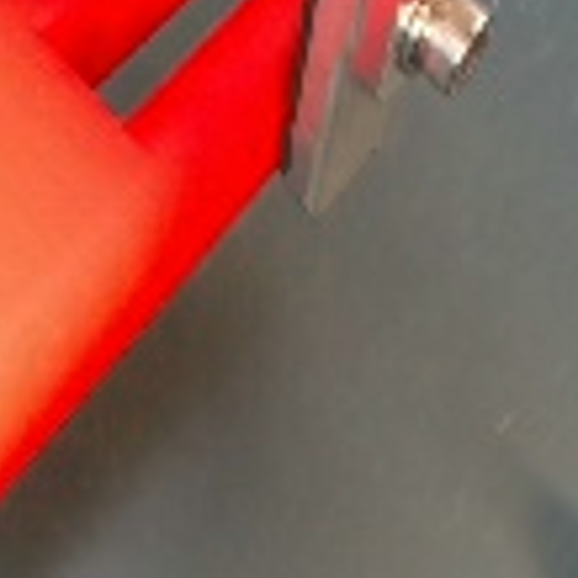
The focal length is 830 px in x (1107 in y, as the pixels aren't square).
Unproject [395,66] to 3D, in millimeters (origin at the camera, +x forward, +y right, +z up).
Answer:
(124, 15, 24)

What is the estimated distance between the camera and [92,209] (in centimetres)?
12.0

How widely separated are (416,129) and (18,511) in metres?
0.110

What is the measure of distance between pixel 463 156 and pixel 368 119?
0.227ft

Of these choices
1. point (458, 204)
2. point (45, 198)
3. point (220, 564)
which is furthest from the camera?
point (458, 204)

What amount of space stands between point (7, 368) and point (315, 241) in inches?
3.42

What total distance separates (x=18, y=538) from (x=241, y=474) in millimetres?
42

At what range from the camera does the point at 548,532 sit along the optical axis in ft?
0.552

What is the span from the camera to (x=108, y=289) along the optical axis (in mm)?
119

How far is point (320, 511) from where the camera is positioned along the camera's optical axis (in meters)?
0.161

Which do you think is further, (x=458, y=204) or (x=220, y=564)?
(x=458, y=204)

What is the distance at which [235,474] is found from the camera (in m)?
0.160

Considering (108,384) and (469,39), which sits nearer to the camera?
(469,39)

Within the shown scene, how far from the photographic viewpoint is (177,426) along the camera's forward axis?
16.2 centimetres

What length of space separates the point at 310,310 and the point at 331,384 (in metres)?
0.013

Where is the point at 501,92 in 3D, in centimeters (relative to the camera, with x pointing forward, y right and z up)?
(20.9, 5.1, 3.6)

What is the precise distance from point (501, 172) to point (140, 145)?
4.00 inches

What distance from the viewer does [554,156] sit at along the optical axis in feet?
0.670

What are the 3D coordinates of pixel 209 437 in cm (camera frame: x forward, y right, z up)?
(16.2, -1.6, -2.1)

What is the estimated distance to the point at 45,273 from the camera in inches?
4.49

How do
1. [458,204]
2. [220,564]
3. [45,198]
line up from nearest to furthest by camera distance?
1. [45,198]
2. [220,564]
3. [458,204]

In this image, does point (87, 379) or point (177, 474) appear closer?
point (87, 379)

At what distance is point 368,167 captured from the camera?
19.4 centimetres
